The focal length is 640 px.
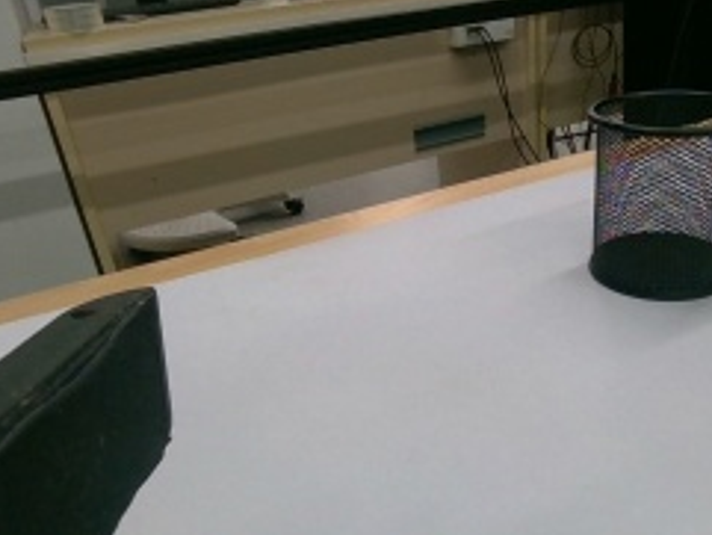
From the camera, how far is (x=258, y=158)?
153.3 centimetres

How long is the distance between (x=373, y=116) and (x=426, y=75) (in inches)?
6.63

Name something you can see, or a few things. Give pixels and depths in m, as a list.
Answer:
- cup (672, 190): 0.319 m

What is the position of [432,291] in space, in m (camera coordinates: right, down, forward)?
(0.048, 0.015, 0.394)

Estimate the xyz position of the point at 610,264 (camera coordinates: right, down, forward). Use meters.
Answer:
(0.147, -0.002, 0.361)

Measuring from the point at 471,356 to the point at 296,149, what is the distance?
1291mm

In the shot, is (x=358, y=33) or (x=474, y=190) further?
(x=358, y=33)

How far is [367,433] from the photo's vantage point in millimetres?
283

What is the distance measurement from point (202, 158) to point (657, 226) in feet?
4.201

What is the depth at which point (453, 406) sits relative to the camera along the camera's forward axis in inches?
11.46

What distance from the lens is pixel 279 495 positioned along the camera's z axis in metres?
0.256

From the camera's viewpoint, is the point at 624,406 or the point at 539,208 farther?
the point at 539,208

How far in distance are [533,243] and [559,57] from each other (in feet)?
4.738

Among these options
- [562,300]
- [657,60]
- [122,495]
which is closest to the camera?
[122,495]

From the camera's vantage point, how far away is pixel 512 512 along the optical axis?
0.755 feet

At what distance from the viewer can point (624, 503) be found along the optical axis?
0.226 m

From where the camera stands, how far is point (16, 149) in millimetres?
1312

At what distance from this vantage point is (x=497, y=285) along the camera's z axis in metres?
0.391
